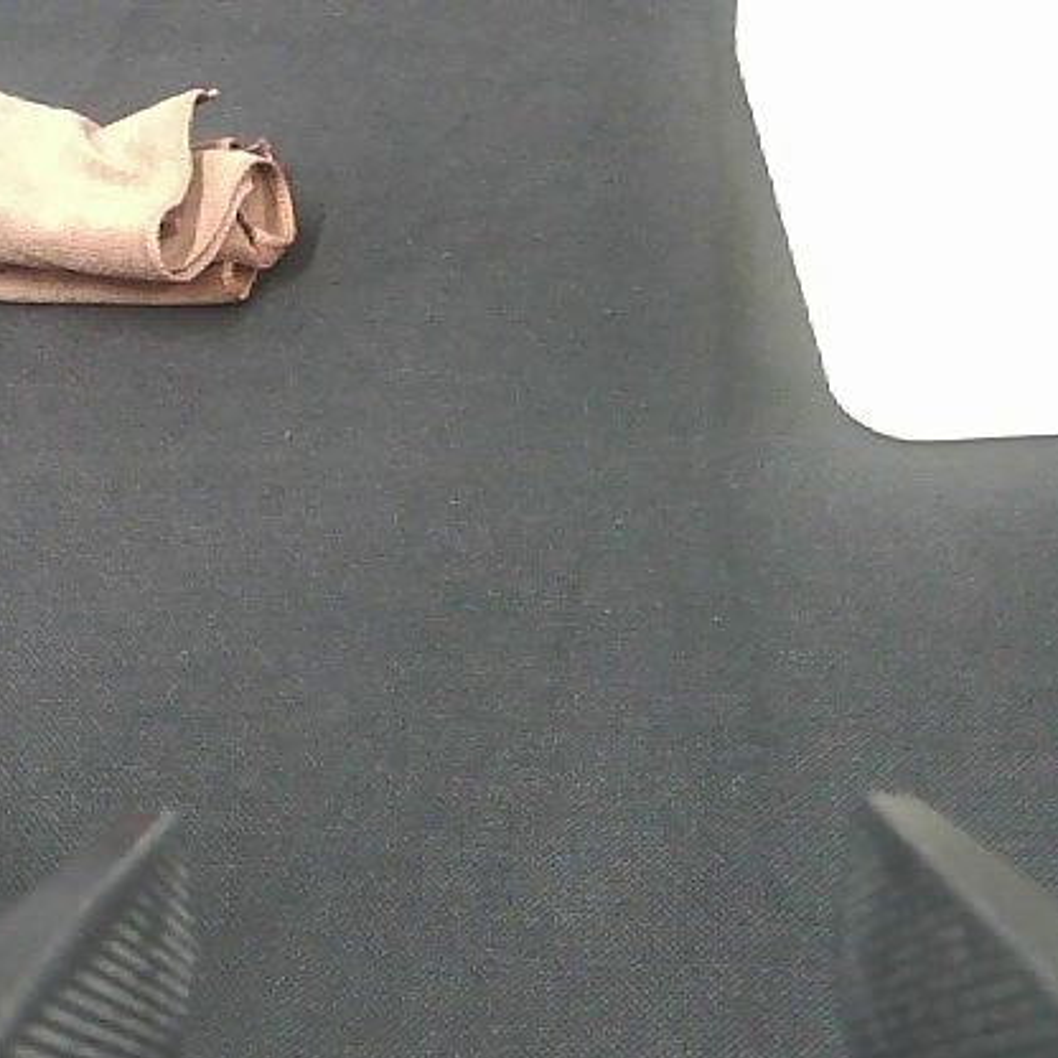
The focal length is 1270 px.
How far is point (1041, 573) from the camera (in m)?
0.444
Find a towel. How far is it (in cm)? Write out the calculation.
Position in the image: (75, 197)
Opposite edges: (74, 304), (77, 114)
Size in pixels = √((77 - 74)² + (304 - 114)²) = 190 px
Actual size ≈ 8.3 cm
Distance from the camera = focal length × actual size / size in pixels = 1270 × 8.3 / 190 = 55.5 cm
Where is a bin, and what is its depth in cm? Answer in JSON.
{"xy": [1041, 204], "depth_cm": 49.2}
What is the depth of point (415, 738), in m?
0.411
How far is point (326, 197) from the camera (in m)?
0.596
